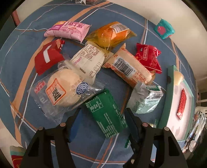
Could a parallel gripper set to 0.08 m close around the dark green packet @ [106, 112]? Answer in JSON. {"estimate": true}
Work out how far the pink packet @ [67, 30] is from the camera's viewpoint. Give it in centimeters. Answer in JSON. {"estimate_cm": 11.9}
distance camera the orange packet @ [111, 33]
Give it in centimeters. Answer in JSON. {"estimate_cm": 12.5}
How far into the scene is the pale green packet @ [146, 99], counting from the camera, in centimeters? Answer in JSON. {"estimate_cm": 10.9}
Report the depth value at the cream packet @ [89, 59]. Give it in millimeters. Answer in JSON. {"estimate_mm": 131}
